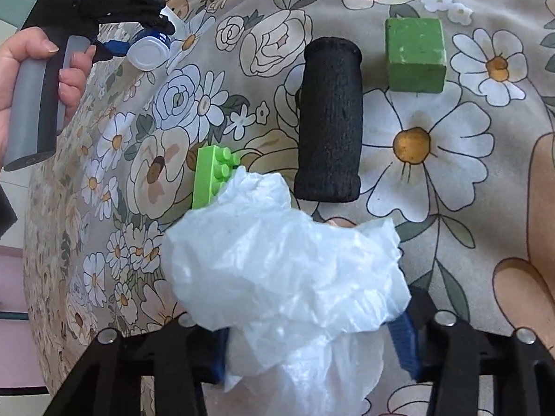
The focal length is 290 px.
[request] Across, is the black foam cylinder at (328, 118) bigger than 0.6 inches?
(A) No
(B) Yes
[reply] (B) Yes
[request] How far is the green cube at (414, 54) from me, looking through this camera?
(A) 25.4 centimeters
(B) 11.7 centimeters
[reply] (B) 11.7 centimeters
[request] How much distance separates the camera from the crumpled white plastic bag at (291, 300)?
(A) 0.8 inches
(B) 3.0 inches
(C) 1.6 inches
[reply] (B) 3.0 inches
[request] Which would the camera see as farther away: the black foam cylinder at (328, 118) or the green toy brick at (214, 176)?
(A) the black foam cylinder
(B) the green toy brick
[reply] (B) the green toy brick
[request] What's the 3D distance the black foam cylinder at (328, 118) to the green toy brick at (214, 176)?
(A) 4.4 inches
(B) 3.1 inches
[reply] (B) 3.1 inches
